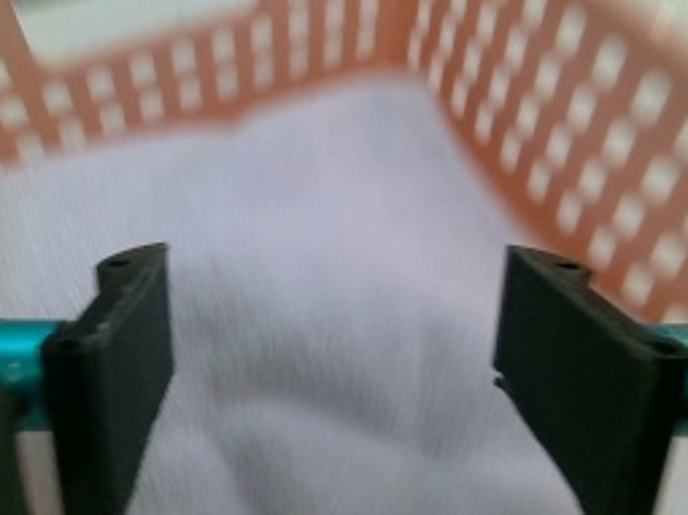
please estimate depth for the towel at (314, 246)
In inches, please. 10 in.
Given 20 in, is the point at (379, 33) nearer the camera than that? Yes.
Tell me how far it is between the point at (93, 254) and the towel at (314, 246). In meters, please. 0.09 m.
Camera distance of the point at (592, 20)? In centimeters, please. 22 cm.
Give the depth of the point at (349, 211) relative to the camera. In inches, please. 10 in.
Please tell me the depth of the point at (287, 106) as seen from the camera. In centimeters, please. 29 cm.
